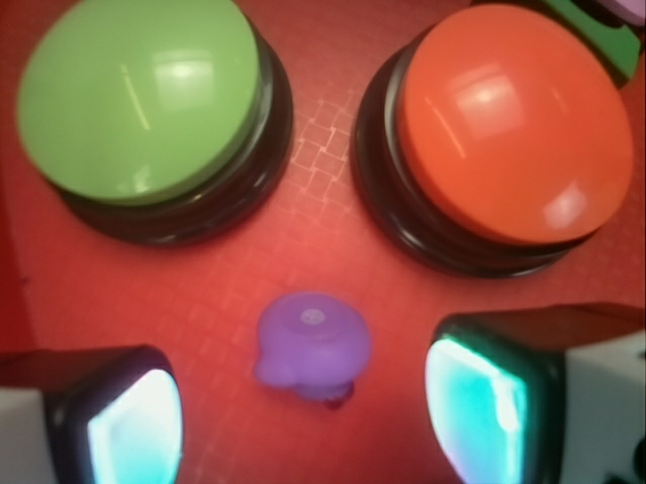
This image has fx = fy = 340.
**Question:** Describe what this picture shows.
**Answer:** A gripper with glowing teal fingertips is over a red surface that holds a small rounded purple object, a green button and an orange button.

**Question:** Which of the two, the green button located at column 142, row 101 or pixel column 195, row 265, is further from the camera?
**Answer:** pixel column 195, row 265

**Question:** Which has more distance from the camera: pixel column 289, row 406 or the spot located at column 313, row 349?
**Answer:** pixel column 289, row 406

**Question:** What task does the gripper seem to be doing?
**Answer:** Reaching to pick up a small object

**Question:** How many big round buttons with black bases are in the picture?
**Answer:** There are two big round buttons with black bases.

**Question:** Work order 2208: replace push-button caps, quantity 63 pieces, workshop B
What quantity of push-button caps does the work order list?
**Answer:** 63 pieces

